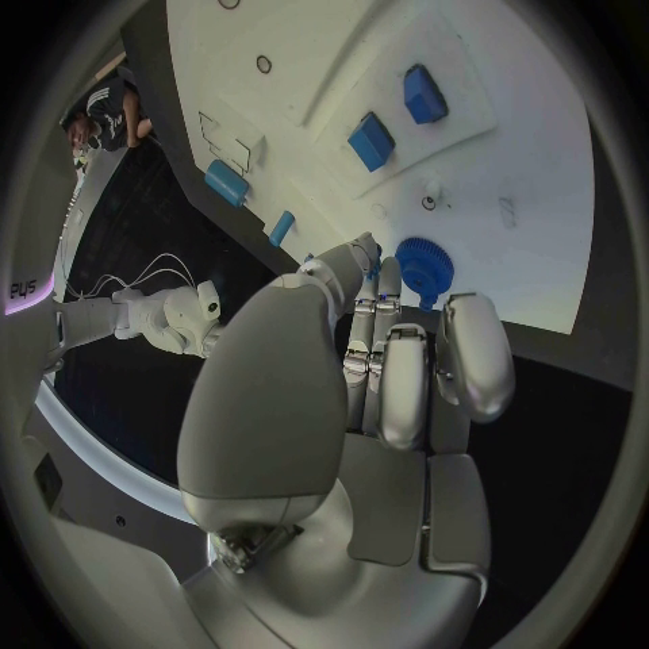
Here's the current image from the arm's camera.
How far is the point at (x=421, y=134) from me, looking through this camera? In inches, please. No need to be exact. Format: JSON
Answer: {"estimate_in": 3}
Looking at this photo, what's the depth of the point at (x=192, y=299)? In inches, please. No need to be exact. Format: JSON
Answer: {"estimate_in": 12}
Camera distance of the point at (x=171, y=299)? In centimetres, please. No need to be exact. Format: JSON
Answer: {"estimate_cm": 29}
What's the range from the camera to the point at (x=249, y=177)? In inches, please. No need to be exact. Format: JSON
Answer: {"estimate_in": 8}
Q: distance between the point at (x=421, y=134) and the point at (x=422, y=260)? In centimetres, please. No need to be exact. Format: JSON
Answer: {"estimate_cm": 10}
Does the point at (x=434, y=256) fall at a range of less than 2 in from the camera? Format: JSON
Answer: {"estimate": false}
